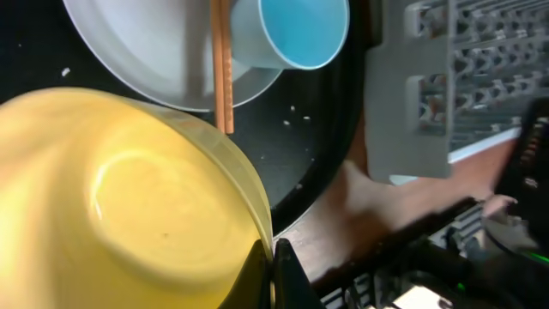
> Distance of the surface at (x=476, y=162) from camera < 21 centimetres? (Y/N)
N.
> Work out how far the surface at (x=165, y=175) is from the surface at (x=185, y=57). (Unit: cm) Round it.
14
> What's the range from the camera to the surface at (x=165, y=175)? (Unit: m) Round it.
0.13
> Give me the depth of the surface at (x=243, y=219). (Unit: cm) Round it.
12
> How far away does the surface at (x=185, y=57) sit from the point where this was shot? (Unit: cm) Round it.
24
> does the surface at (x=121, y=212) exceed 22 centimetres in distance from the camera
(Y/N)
N.
